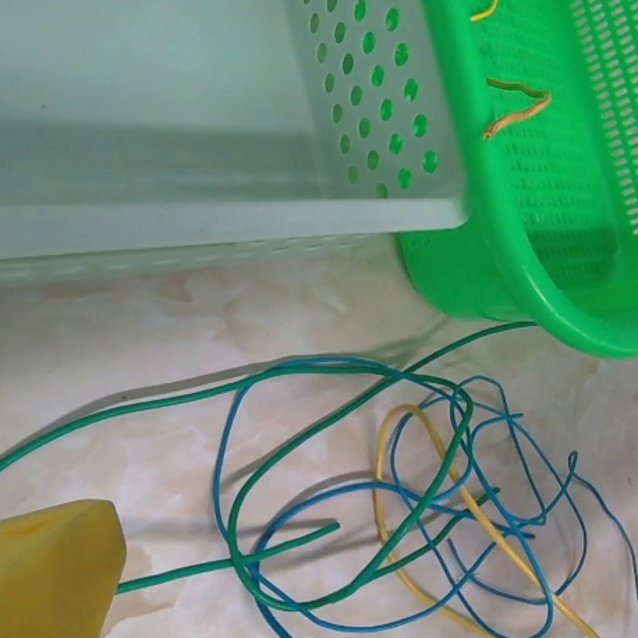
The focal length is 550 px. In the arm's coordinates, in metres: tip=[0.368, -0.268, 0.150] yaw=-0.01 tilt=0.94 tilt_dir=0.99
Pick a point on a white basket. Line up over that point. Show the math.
White basket: at (151, 124)
Going straight down, the gripper lands at: (174, 510)
Gap right in the image ≈ -0.028 m
Gap up in the image ≈ 0.146 m
Image right, in the arm's axes = (cos(yaw), sin(yaw)) = (cos(-0.01), sin(-0.01)) = (1.000, -0.010)
Image up, in the arm's axes = (-sin(yaw), cos(yaw)) = (0.010, 1.000)
Move = gap right · image right + gap up · image up = -0.028 · (1.000, -0.010) + 0.146 · (0.010, 1.000) = (-0.027, 0.146) m
Target = tip + move = (0.368, -0.268) + (-0.027, 0.146) = (0.341, -0.122) m
Length of the move = √((-0.027)² + 0.146²) = 0.148 m
Lined up before moving (within 0.02 m)? 0.148 ≥ 0.02, so no
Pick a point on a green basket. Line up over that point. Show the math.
Green basket: at (627, 226)
Going straight down, the gripper lands at: (174, 510)
Gap right in the image ≈ 0.280 m
Gap up in the image ≈ 0.190 m
Image right, in the arm's axes = (cos(yaw), sin(yaw)) = (cos(-0.01), sin(-0.01)) = (1.000, -0.010)
Image up, in the arm's axes = (-sin(yaw), cos(yaw)) = (0.010, 1.000)
Move = gap right · image right + gap up · image up = 0.280 · (1.000, -0.010) + 0.190 · (0.010, 1.000) = (0.282, 0.187) m
Target = tip + move = (0.368, -0.268) + (0.282, 0.187) = (0.650, -0.081) m
Length of the move = √(0.282² + 0.187²) = 0.338 m
Lined up before moving (within 0.02 m)? 0.338 ≥ 0.02, so no
